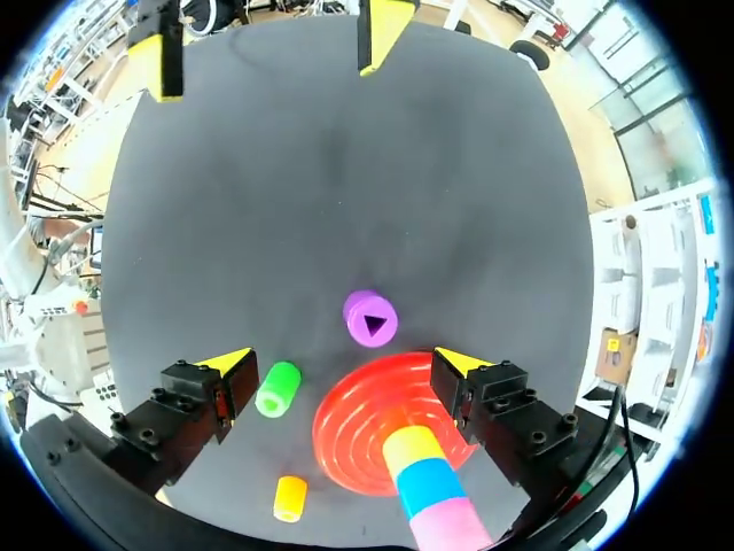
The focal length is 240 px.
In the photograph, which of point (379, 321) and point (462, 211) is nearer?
point (379, 321)

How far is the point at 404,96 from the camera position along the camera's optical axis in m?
0.204

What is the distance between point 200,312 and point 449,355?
20.5 cm

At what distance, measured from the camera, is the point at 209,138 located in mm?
196

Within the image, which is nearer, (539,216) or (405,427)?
(405,427)

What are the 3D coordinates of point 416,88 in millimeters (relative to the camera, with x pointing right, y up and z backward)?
(69, 195, -205)

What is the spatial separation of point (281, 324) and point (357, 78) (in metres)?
0.259

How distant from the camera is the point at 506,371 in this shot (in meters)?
0.066

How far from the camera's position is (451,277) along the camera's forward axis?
197 mm

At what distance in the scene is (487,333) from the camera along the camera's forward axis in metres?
0.196

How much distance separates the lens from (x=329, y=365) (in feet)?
0.625

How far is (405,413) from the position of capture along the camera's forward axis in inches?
6.58

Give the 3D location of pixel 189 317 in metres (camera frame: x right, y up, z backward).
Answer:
(-0.154, -0.046, -0.188)

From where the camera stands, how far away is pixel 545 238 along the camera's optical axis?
20.2 centimetres

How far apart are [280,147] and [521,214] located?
0.247 metres

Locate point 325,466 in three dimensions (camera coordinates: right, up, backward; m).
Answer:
(-0.025, -0.177, -0.162)

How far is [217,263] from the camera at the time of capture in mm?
191

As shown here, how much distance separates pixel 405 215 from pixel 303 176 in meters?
0.094

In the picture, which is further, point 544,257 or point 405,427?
point 544,257

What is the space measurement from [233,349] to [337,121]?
0.231 m

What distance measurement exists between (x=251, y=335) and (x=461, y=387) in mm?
172
